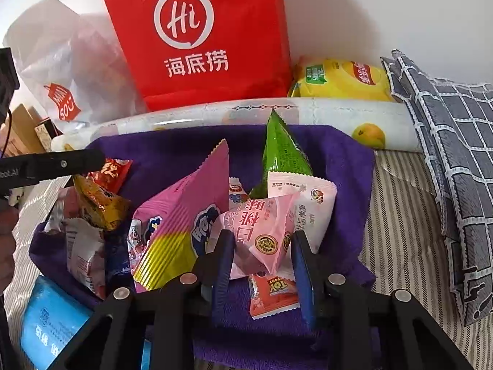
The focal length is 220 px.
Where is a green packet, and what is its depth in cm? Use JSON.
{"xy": [283, 155], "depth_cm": 16.6}
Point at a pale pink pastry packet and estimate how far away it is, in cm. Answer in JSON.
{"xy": [261, 225], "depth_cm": 11.1}
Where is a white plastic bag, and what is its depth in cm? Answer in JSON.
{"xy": [87, 65], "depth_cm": 23.7}
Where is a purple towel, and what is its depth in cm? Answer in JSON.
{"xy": [279, 343], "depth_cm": 11.9}
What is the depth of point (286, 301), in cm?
13.2
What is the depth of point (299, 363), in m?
0.087
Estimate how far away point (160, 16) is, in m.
0.196
